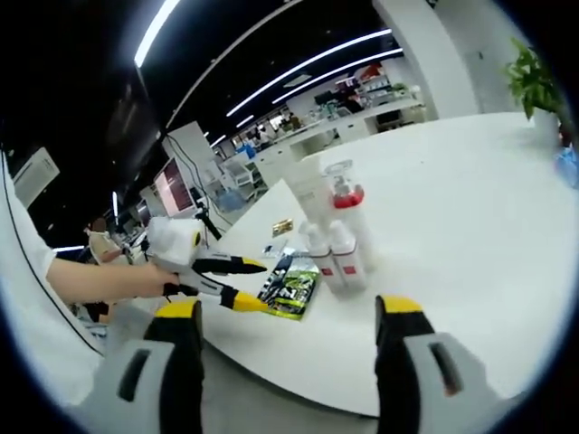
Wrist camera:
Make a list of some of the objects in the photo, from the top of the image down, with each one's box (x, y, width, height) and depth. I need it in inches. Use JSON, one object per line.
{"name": "computer monitor", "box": [314, 90, 22, 16], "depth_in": 171.5}
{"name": "blue plastic object", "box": [236, 144, 20, 15], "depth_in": 151.5}
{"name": "computer monitor", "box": [155, 158, 41, 59], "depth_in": 27.9}
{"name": "clear bottle with red", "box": [324, 160, 51, 110], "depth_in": 8.8}
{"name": "computer monitor", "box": [137, 200, 14, 27], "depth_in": 51.0}
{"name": "small gold packet", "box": [272, 219, 21, 19], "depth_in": 21.1}
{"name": "white plastic bottle", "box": [329, 220, 38, 70], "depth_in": 8.3}
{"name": "white plastic bottle", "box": [300, 222, 46, 70], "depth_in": 9.0}

